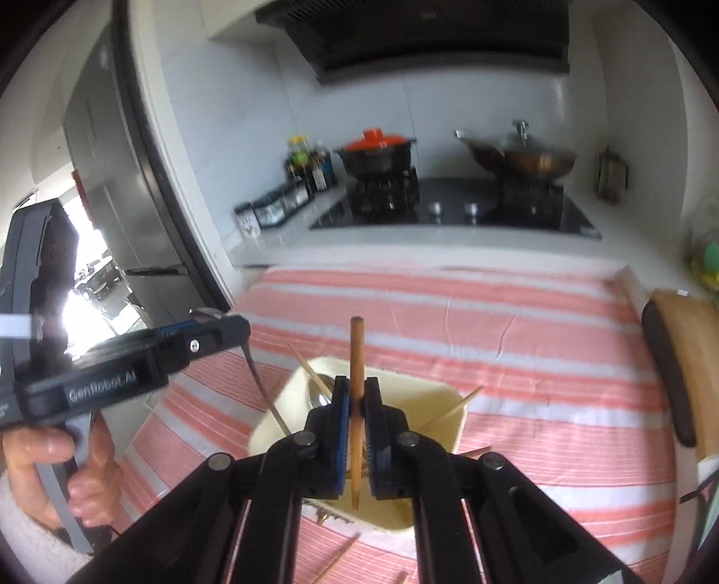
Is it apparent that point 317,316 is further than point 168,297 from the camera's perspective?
No

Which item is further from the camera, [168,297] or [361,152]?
[168,297]

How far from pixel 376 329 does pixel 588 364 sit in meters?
0.36

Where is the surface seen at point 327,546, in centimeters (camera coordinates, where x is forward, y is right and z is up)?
(22.0, -3.0, -25.8)

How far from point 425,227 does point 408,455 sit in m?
0.60

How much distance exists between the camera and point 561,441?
235 millimetres

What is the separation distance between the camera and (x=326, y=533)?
233 millimetres

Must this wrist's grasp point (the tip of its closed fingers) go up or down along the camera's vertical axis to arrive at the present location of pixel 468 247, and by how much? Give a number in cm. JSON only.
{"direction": "up", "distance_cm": 16.1}

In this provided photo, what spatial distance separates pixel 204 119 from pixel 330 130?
53.7 centimetres

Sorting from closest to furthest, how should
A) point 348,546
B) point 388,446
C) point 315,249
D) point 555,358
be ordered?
point 388,446, point 348,546, point 555,358, point 315,249

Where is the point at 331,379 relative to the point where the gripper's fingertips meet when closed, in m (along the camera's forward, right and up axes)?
(0.138, -0.024, -0.032)

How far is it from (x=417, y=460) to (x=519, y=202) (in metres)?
0.74

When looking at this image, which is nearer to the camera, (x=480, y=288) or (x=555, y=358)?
(x=555, y=358)

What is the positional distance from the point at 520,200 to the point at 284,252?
63.5 cm

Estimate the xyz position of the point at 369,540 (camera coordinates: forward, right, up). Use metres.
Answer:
(0.220, 0.016, -0.246)

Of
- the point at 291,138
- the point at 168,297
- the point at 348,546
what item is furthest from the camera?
the point at 168,297

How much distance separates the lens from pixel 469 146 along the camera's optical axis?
599 millimetres

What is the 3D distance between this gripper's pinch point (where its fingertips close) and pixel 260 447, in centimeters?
15.0

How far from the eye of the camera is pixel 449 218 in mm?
614

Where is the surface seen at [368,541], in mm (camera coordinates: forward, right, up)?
(219, 15, -247)

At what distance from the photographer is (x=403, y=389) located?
0.24 meters

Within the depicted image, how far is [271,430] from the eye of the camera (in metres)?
0.23

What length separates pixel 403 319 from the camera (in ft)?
1.54

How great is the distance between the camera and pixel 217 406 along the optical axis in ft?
1.31

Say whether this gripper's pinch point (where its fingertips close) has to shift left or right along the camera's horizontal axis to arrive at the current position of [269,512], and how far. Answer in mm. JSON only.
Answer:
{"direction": "left", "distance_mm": 19}

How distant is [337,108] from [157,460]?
1219 millimetres

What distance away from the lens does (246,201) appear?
0.81 m
